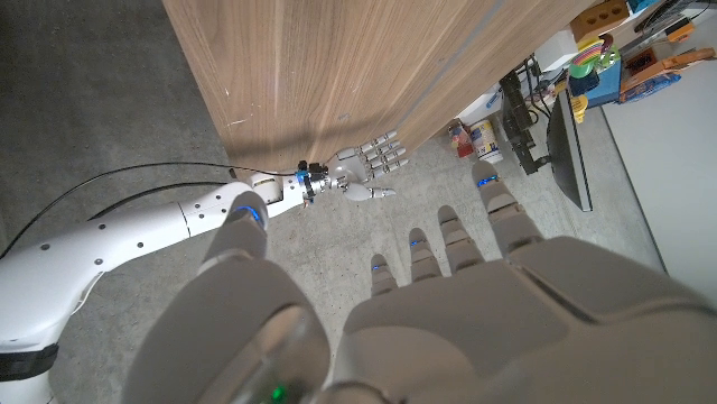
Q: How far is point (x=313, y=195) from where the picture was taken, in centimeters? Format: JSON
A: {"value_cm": 56.6}
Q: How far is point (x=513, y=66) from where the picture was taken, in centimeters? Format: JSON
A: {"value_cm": 63.9}
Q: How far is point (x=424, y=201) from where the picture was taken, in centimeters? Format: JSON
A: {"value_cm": 118.8}
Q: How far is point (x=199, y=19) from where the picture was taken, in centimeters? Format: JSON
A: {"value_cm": 26.6}
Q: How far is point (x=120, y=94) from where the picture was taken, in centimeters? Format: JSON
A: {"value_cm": 87.0}
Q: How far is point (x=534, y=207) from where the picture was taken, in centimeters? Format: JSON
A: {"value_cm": 144.0}
